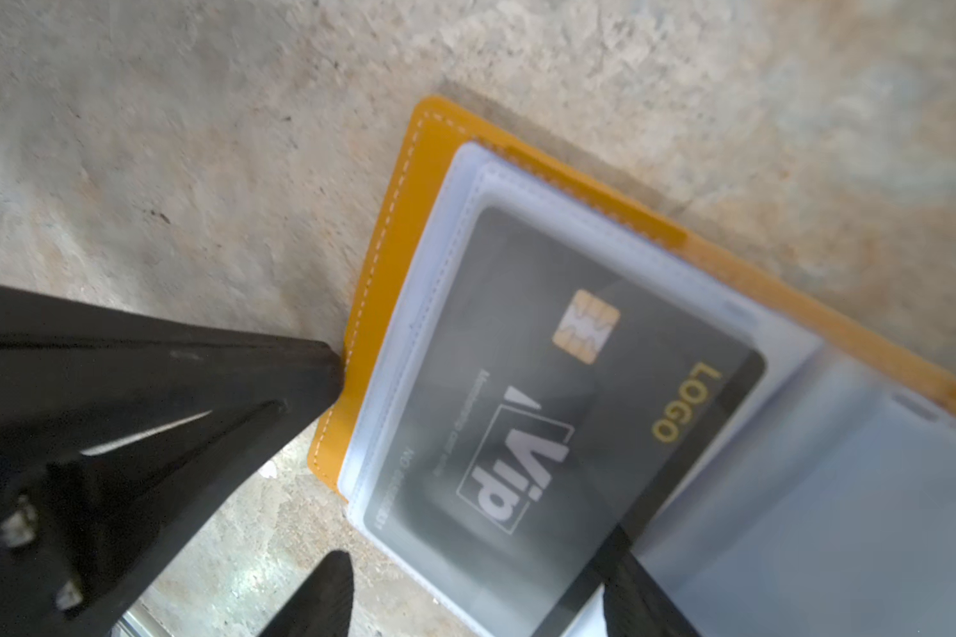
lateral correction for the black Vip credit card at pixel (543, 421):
right
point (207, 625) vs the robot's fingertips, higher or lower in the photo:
lower
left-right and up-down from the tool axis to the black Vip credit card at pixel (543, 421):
right by 1.4 centimetres, then up by 3.2 centimetres
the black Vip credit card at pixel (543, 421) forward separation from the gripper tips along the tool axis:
0.8 centimetres
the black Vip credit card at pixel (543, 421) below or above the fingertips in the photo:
above
